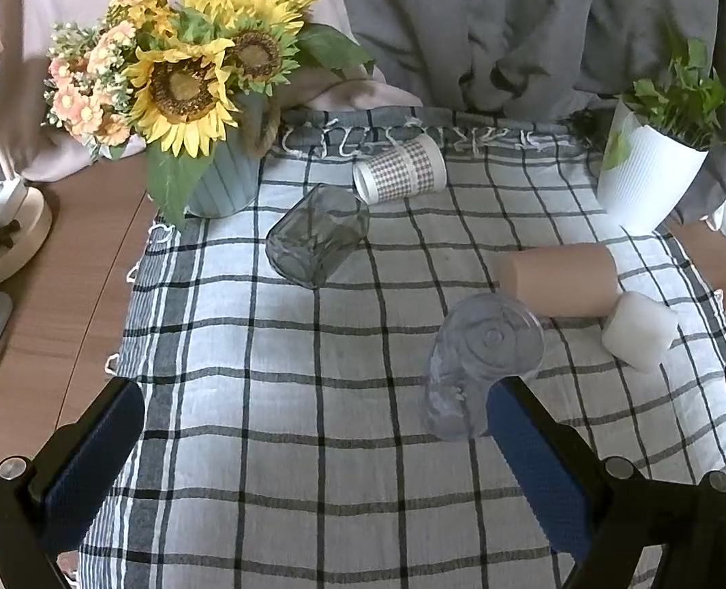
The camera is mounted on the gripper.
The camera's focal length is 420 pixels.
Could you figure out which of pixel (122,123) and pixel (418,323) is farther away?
pixel (418,323)
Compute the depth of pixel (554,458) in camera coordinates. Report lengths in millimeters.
79 mm
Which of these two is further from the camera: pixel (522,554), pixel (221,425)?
pixel (221,425)
